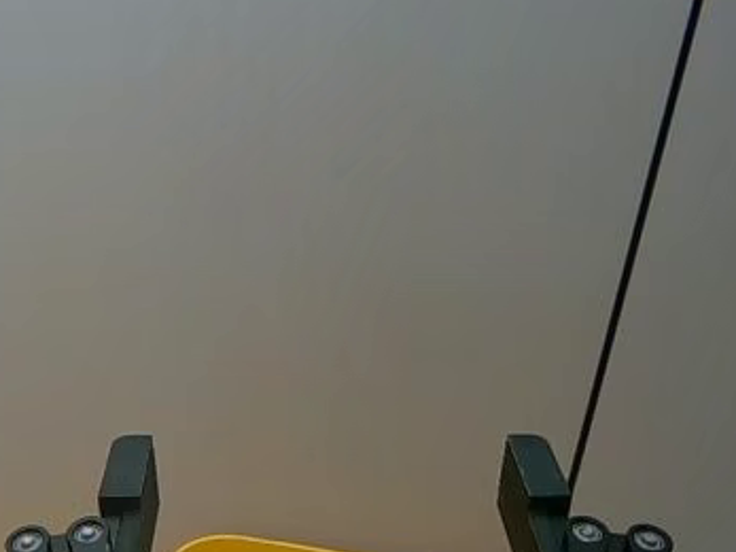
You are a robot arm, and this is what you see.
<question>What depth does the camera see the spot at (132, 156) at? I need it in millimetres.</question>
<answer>About 380 mm.</answer>
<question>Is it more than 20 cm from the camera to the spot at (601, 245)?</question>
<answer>Yes.</answer>
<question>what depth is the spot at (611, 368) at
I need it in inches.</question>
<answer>About 16.3 in.</answer>
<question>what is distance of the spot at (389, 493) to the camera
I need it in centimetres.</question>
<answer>About 43.2 cm.</answer>
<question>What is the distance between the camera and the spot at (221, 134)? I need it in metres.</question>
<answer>About 0.378 m.</answer>
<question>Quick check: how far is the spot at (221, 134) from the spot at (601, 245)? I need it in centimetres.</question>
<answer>About 18.1 cm.</answer>
